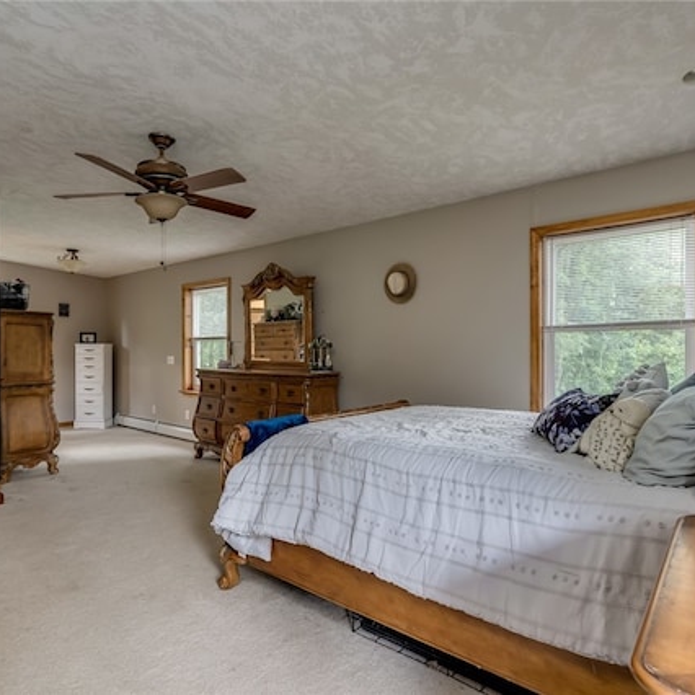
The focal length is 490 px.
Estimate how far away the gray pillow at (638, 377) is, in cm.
214.6
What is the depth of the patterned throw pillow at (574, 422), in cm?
214.5
